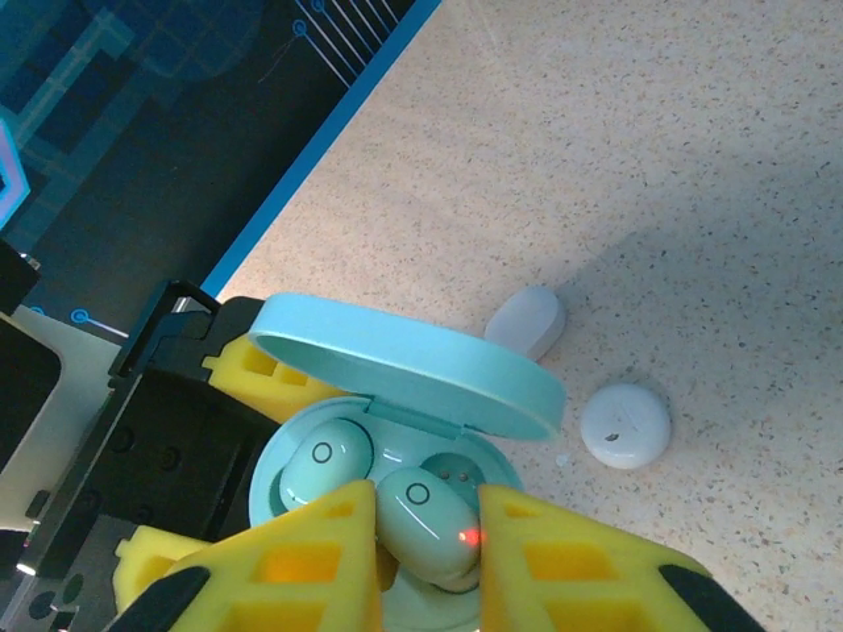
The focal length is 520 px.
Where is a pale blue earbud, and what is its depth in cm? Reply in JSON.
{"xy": [424, 518], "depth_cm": 8.4}
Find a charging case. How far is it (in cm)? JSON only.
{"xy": [397, 362], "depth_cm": 7.9}
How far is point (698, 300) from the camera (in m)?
0.318
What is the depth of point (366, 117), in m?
0.615
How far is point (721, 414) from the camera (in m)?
0.285
